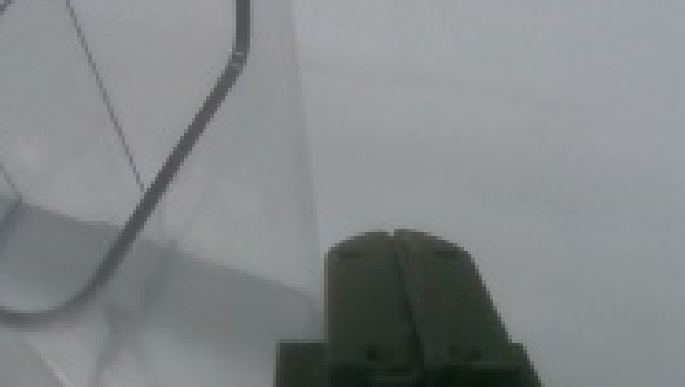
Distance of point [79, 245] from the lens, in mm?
194

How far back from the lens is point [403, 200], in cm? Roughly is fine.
20

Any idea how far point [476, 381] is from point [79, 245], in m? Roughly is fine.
0.14

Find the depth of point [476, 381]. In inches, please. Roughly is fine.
3

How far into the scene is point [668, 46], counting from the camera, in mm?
227

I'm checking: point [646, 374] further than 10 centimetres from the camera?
Yes

